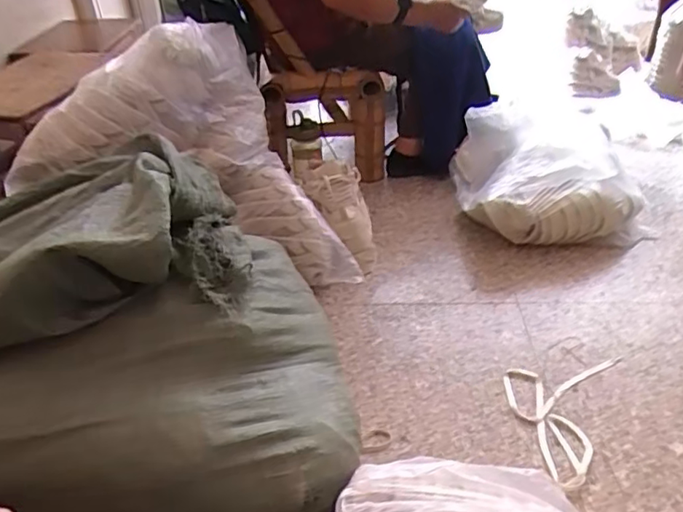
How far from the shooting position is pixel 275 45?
137.5 cm

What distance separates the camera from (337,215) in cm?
129.9

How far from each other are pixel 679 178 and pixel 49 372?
1.671 metres

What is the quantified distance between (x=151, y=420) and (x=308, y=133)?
1018 mm

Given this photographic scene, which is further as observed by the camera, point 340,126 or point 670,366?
point 340,126

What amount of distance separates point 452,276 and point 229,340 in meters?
0.691

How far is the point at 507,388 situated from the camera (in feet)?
3.455

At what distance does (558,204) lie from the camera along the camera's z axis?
1358mm

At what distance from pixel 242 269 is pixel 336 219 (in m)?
0.538

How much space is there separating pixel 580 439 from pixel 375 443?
0.339 m

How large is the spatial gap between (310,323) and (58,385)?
13.99 inches

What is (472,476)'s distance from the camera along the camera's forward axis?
77.2 cm

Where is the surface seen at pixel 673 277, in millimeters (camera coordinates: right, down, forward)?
(748, 48, 1321)

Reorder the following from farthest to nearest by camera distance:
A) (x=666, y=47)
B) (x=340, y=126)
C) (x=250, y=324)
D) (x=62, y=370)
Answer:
(x=666, y=47) → (x=340, y=126) → (x=250, y=324) → (x=62, y=370)

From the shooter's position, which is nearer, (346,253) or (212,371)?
(212,371)

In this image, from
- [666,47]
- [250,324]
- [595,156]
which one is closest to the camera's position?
[250,324]

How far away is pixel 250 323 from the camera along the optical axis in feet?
2.577

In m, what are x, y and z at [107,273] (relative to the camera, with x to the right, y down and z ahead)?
(-0.274, 0.021, 0.688)

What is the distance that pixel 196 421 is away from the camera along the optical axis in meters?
0.711

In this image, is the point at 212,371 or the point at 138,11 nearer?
the point at 212,371

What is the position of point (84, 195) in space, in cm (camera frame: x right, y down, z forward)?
(-35.0, -8.3, 79.8)

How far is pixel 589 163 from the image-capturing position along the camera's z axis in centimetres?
140.9

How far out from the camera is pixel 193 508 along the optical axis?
2.372 ft
